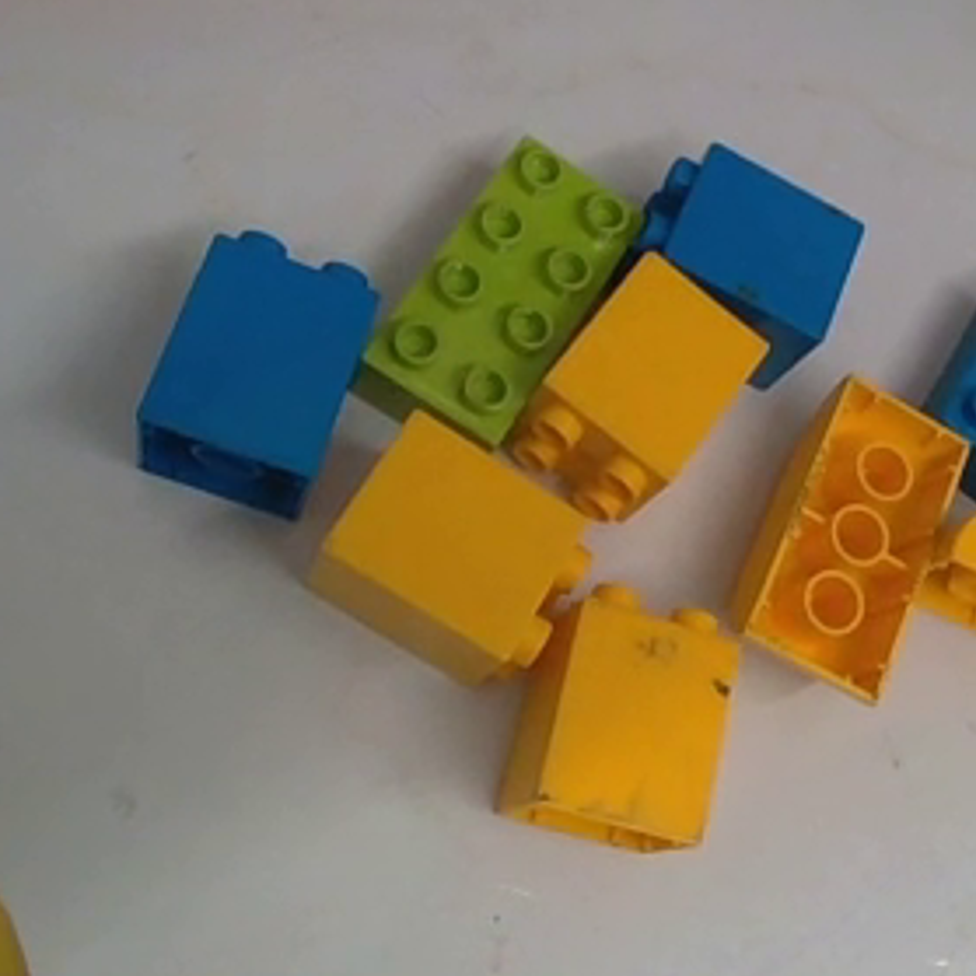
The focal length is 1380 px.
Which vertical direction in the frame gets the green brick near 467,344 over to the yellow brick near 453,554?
down

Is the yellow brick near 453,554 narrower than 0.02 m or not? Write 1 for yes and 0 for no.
0

